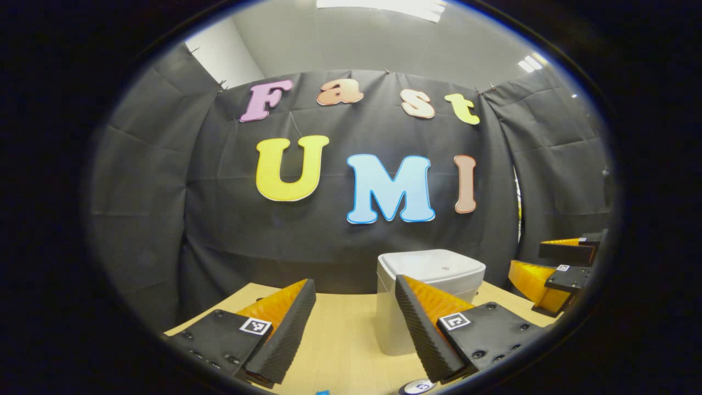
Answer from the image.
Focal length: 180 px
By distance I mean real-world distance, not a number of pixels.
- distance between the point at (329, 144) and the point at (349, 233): 47 centimetres
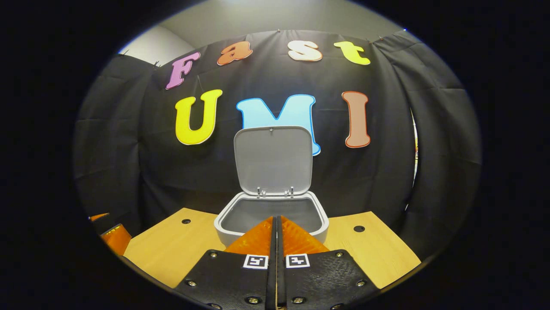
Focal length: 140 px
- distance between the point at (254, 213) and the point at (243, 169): 15 centimetres
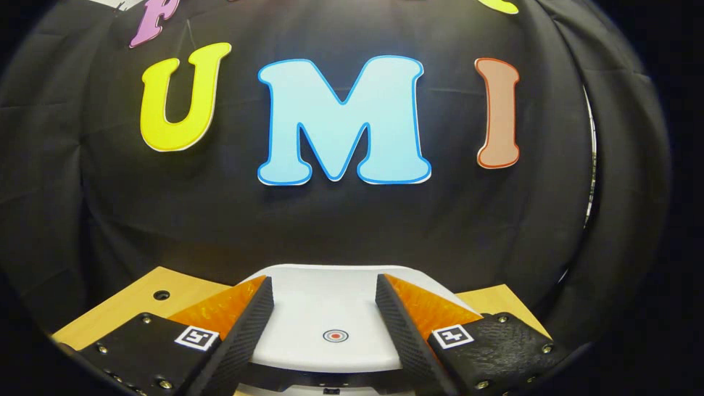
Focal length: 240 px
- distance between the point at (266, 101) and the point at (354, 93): 18 centimetres
